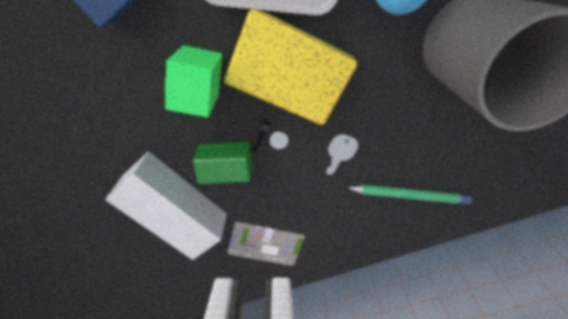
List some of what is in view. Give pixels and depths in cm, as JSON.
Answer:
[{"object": "block", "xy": [193, 81], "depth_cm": 26.6}, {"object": "bolt", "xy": [264, 128], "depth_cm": 33.1}, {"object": "mug", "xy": [524, 66], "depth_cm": 27.3}, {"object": "key", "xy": [340, 150], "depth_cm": 35.2}, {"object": "sponge", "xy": [288, 67], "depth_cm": 28.8}]

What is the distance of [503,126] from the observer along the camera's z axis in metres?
0.229

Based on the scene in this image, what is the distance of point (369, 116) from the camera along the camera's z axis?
0.337 meters

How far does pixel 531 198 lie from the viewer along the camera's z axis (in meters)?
0.386

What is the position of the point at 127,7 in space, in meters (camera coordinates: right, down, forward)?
(-0.126, -0.122, 0.287)

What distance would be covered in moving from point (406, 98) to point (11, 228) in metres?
0.468

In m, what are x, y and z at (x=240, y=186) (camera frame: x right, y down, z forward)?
(-0.047, 0.030, 0.378)

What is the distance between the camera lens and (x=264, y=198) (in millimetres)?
386

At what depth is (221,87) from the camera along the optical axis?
323 mm

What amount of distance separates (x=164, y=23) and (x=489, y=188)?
1.217 ft

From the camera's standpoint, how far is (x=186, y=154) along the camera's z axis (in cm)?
35.8

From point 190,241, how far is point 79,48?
20.7 cm

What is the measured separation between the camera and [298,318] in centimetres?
69.2

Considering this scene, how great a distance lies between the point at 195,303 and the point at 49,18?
0.377 meters

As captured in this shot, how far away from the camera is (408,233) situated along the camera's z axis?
41.3cm
